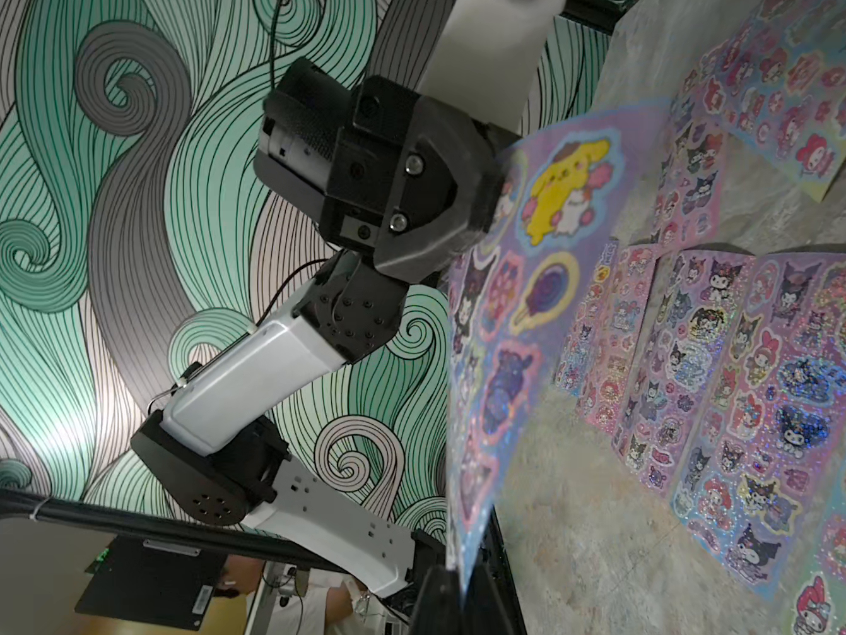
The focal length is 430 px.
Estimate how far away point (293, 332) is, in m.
0.31
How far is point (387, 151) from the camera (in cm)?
18.1
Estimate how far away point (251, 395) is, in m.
0.34
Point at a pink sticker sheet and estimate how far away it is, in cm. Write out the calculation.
Pixel: (813, 319)
Edge pixels: (714, 382), (841, 431)
Apparent size = sqrt((841 - 714)^2 + (431 - 382)^2) = 136 px
Real size ≈ 7.4 cm
Depth = focal length * real size / apparent size = 430 * 7.4 / 136 = 23.4 cm
